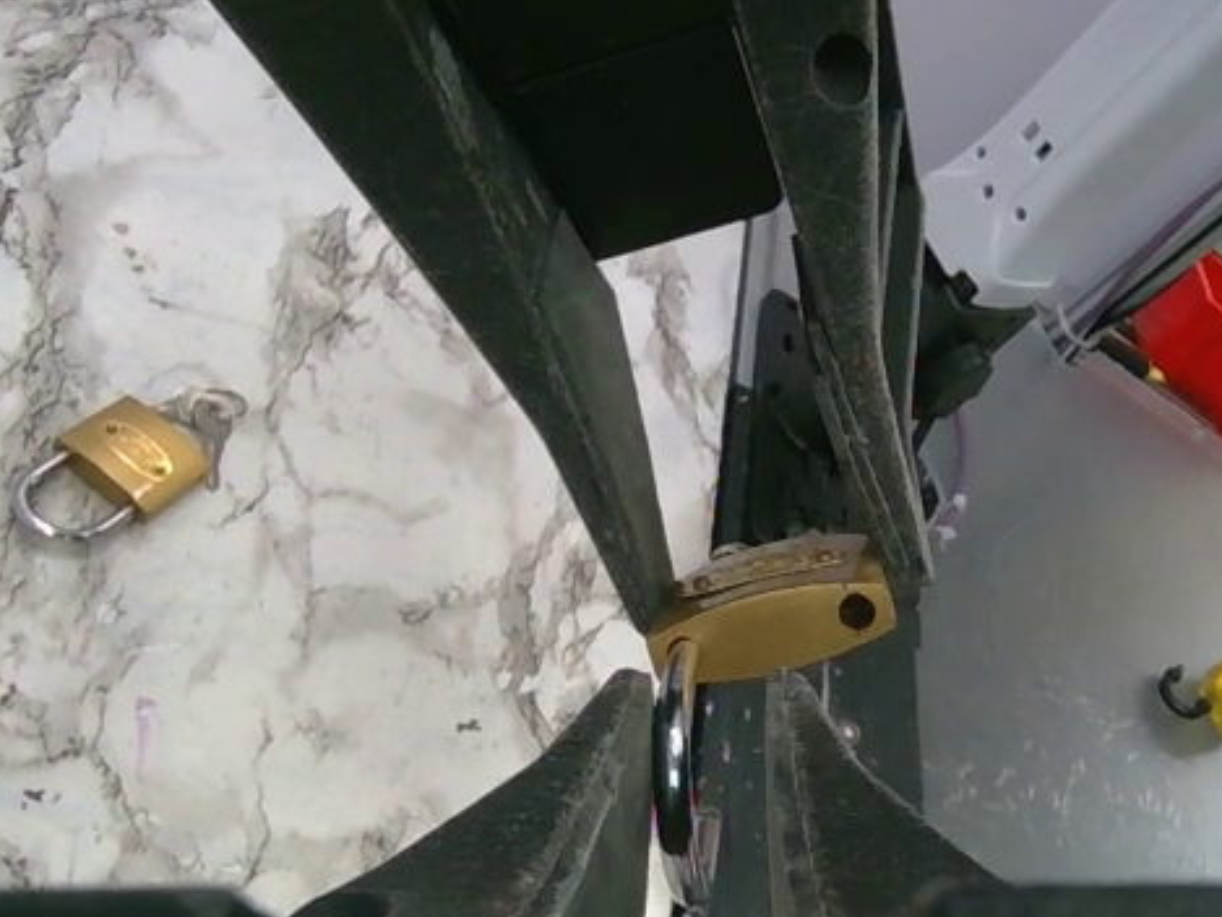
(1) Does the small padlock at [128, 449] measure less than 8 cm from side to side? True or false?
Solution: true
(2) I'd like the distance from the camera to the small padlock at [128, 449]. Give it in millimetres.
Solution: 368
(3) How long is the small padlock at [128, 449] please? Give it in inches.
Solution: 2.2
